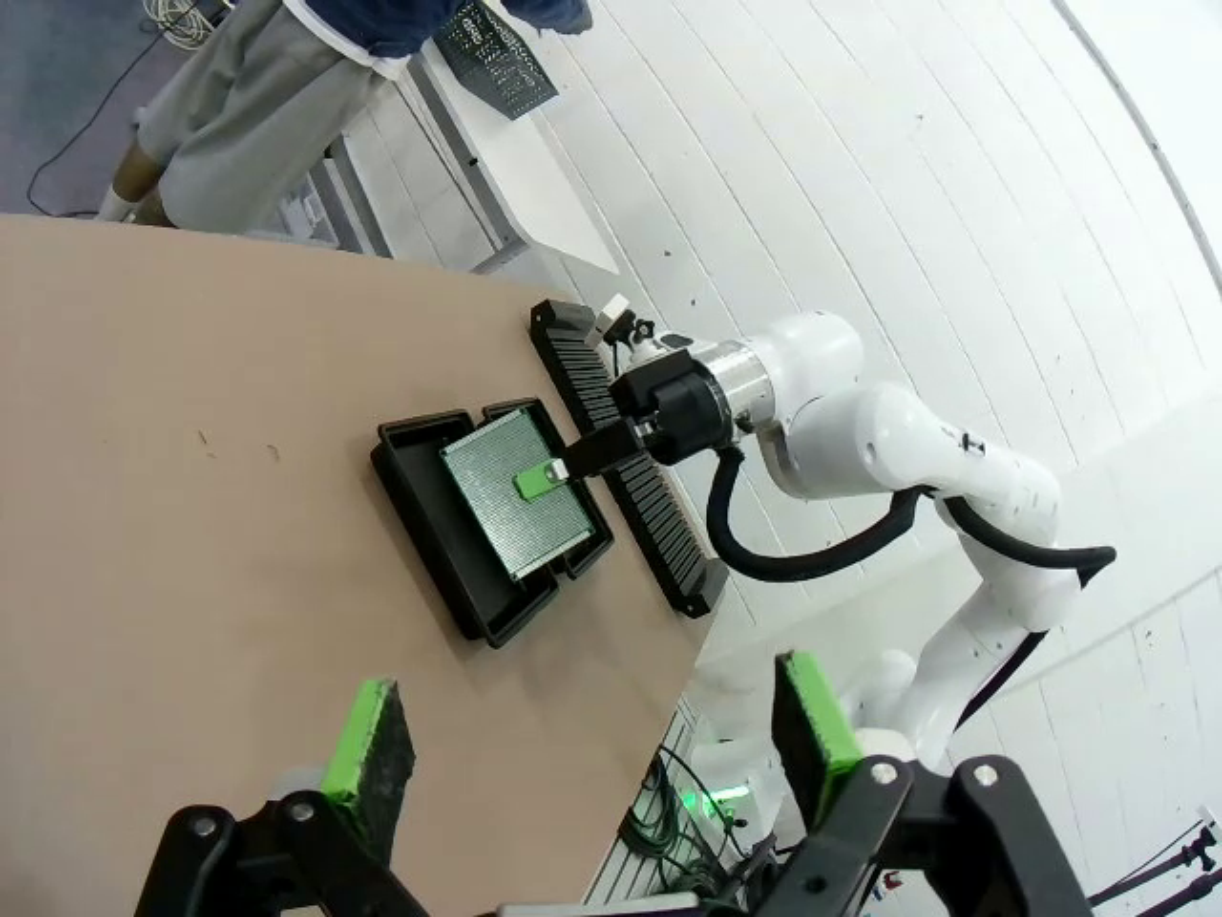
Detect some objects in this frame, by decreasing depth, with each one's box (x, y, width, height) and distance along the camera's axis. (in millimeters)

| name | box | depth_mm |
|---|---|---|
| white desk | [332, 42, 287, 231] | 1235 |
| black slotted rack | [531, 300, 196, 317] | 944 |
| black plastic tray | [483, 397, 132, 182] | 725 |
| black plastic tray | [370, 411, 189, 237] | 559 |

